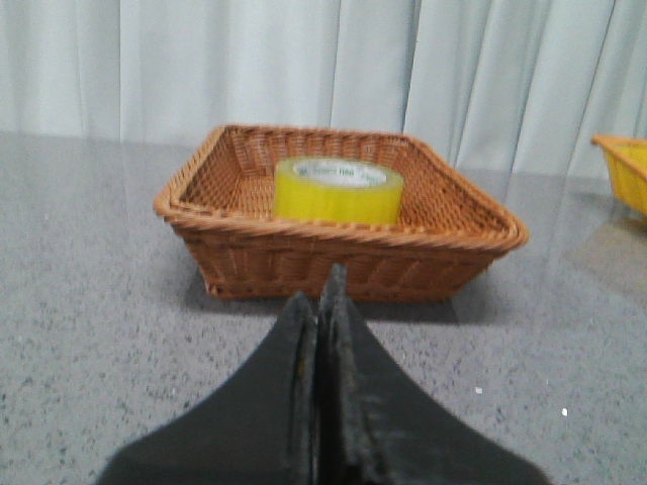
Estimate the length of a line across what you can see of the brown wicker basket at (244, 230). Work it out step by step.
Real span ≈ 23.9 cm
Edge pixels: (155, 210), (517, 218)
Span in the image = √((517 − 155)² + (218 − 210)²) = 362 px
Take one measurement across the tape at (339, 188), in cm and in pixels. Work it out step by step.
Real span ≈ 10.5 cm
Edge pixels: (275, 186), (401, 194)
Span in the image = √((401 − 275)² + (194 − 186)²) = 126 px
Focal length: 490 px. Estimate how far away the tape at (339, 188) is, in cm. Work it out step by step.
Depth = focal length × real span / span in the image = 490 × 10.5 / 126 = 40.8 cm
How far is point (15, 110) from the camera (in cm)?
74.6
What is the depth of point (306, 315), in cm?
11.0
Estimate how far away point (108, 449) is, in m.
0.209
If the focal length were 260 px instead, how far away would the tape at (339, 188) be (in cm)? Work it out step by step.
Depth = focal length × real span / span in the image = 260 × 10.5 / 126 = 21.7 cm
